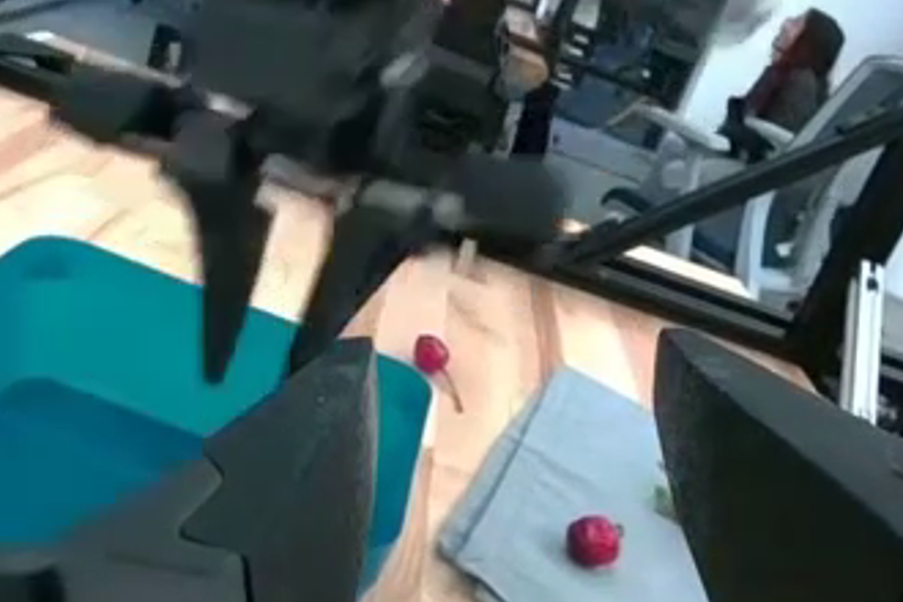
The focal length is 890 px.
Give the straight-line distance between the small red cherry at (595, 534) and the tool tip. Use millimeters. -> Estimated at 330 mm.
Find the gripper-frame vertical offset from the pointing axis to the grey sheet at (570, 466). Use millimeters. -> Shift 237 mm down.
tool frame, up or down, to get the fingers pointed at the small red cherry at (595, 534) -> Go down.
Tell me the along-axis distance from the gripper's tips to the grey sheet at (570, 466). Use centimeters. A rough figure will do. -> That'd be 31 cm.
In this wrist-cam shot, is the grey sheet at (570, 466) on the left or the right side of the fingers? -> It's right for the grey sheet at (570, 466).
